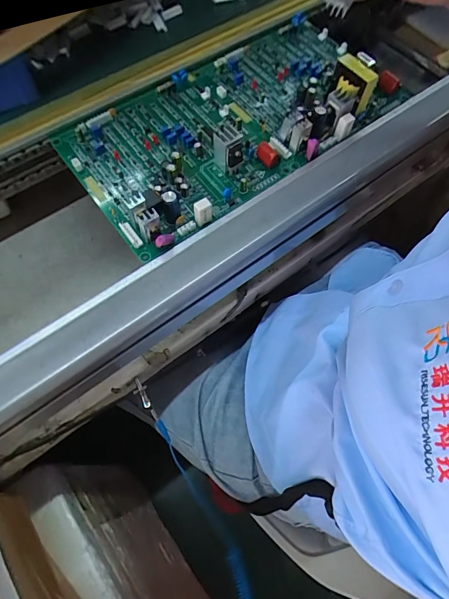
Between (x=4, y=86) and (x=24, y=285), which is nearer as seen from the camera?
(x=4, y=86)

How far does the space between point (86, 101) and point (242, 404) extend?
0.39m

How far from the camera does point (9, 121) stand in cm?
39.4

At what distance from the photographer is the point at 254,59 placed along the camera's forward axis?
17.51 inches

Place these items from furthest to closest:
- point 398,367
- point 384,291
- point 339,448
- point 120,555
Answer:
1. point 120,555
2. point 339,448
3. point 384,291
4. point 398,367

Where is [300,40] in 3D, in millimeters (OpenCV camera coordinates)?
(94, -320, 463)

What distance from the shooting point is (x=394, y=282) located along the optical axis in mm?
271

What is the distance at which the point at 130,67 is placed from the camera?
16.45 inches

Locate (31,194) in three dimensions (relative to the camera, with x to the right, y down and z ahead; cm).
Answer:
(-23.3, -12.6, 45.0)

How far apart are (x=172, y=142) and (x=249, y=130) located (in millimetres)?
82

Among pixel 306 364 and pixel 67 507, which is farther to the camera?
pixel 67 507

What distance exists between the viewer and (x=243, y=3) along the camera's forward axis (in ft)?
1.59

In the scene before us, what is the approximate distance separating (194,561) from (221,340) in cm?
73.0

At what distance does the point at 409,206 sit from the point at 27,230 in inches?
25.02

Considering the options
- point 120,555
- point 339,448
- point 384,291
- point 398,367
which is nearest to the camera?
point 398,367

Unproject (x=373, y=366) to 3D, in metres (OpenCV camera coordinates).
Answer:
(0.096, 0.043, 0.240)

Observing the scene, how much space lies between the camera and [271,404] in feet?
1.34

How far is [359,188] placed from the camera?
382 mm

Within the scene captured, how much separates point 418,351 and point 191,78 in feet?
1.27

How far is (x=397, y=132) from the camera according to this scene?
0.39 meters

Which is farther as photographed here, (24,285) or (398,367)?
(24,285)

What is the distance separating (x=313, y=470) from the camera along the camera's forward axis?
0.37m

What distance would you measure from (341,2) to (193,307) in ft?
0.87
